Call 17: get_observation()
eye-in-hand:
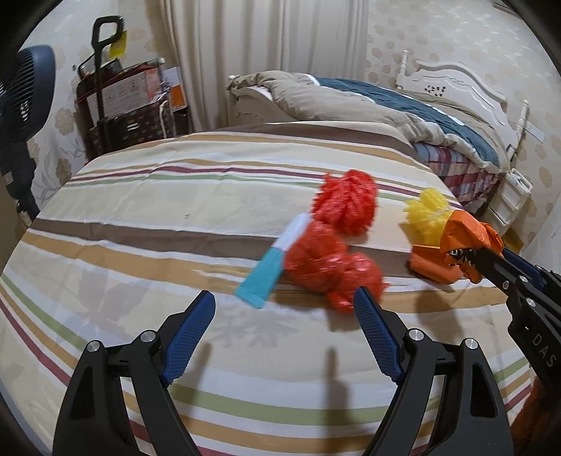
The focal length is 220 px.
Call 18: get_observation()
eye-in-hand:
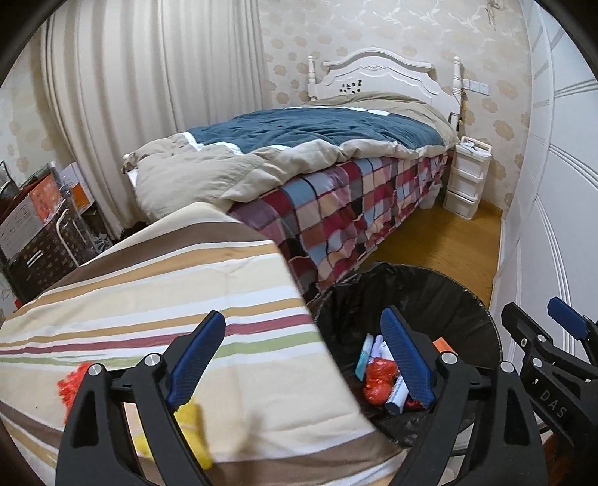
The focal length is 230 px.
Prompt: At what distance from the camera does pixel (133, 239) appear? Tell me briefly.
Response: I'd estimate 26.9 cm.

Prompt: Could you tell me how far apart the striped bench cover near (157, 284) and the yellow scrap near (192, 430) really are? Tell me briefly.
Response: I get 18.3 cm.

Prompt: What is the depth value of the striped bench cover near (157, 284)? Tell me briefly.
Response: Its depth is about 24.3 cm.

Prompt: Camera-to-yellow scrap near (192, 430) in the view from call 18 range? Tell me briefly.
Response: Roughly 12.0 cm.

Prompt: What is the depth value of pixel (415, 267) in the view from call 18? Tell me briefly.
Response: Estimated at 33.5 cm.

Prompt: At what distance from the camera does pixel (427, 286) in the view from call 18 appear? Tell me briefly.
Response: Roughly 33.0 cm from the viewpoint.

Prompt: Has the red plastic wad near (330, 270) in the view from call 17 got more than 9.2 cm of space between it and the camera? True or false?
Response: True

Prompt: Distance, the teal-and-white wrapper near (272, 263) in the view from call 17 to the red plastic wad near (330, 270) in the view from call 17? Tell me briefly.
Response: It's about 4.9 cm.

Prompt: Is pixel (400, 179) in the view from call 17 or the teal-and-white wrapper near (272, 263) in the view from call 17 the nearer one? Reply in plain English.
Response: The teal-and-white wrapper near (272, 263) in the view from call 17, by the look of it.

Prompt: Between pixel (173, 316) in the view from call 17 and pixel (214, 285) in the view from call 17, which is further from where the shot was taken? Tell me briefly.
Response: Pixel (214, 285) in the view from call 17, I'd say.

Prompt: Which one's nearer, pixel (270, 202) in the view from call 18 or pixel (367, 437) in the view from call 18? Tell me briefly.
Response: Pixel (367, 437) in the view from call 18 is closest.

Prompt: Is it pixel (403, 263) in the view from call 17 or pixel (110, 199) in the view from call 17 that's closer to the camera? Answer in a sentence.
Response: It looks like pixel (403, 263) in the view from call 17 is nearer.

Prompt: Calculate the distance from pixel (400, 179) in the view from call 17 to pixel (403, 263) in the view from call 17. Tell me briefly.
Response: approx 17.3 cm

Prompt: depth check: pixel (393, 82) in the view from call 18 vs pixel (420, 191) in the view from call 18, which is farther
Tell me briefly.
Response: Pixel (393, 82) in the view from call 18 is further.

